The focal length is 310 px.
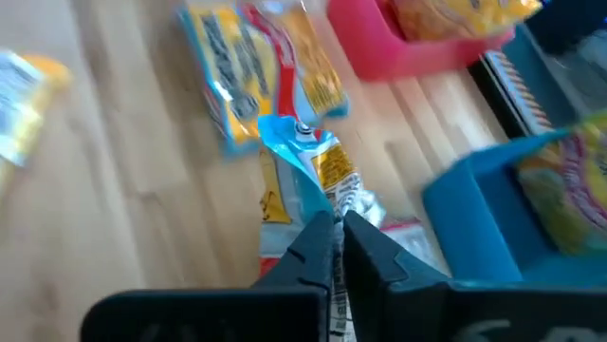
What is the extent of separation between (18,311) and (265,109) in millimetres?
187

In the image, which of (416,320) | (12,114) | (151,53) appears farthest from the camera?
(151,53)

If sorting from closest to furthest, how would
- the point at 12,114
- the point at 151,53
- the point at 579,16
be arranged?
the point at 12,114 → the point at 151,53 → the point at 579,16

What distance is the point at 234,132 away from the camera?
0.22 metres

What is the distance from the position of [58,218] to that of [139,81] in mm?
112

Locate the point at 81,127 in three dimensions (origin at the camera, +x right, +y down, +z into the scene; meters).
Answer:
(-0.156, -0.029, 0.208)

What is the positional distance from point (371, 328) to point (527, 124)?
397mm

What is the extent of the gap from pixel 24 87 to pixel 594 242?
0.47 m

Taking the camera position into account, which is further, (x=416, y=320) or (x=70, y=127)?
(x=70, y=127)

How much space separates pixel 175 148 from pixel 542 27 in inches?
119.20

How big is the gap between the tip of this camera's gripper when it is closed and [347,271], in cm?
2.4

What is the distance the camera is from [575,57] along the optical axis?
2.45m

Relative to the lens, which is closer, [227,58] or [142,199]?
[142,199]

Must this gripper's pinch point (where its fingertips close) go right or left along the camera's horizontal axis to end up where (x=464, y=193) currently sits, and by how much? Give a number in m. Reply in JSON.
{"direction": "right", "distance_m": 0.112}

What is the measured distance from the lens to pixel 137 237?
19.7cm

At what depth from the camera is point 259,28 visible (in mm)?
250

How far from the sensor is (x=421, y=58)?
300 mm

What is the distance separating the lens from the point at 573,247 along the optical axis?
0.30 meters

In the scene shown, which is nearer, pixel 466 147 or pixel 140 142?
pixel 140 142

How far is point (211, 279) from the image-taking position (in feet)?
0.67

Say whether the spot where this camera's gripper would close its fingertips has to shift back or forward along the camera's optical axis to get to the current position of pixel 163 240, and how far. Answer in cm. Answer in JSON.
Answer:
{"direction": "forward", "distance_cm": 9.2}

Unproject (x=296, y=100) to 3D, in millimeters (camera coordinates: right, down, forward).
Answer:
(-10, -56, 242)

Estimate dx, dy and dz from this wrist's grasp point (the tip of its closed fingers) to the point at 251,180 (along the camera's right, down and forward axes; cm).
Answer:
(-5.5, -1.1, 13.0)

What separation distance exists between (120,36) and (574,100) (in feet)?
9.44

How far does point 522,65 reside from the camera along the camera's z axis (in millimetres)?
2119

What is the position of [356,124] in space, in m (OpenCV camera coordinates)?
(0.045, -0.044, 0.296)

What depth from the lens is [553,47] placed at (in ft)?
7.57
